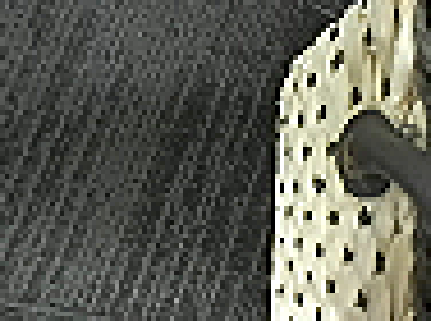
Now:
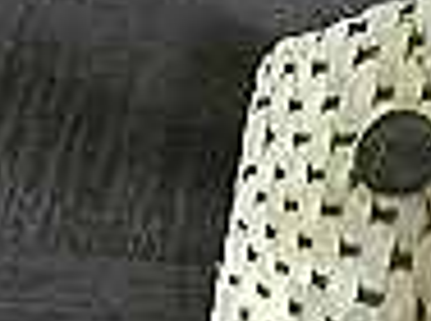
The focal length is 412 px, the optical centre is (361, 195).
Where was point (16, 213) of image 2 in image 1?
[186, 286]
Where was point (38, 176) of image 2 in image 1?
[219, 234]
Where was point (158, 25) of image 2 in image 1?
hidden
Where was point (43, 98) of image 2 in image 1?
[235, 126]
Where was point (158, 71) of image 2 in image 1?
hidden
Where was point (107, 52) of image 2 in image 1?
hidden
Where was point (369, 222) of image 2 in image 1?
moved
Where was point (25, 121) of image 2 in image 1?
[211, 157]
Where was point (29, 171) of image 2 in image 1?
[209, 227]
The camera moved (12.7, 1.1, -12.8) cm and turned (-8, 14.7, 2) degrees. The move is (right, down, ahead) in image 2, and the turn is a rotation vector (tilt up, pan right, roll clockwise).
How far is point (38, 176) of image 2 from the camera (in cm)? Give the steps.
Match in image 1: (219, 234)
Lens distortion: small
With the camera's turn undone = (219, 234) rotated by (8, -14.7, -2) degrees = (88, 185)
Disparity in x = 88 - 38 = 50 px
Pixels from centre = 88 - 361 = -273 px
Depth = (focal length * move right - pixels from centre * move ahead) / disparity = (412 * 12.7 - (-273) * (-12.8)) / 50 = (5232.4 - 3494.4) / 50 = 1738 / 50 = 34.8 cm
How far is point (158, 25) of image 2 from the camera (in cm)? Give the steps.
Match in image 1: hidden, so can't triangulate
Estimated depth ~ 38.8 cm
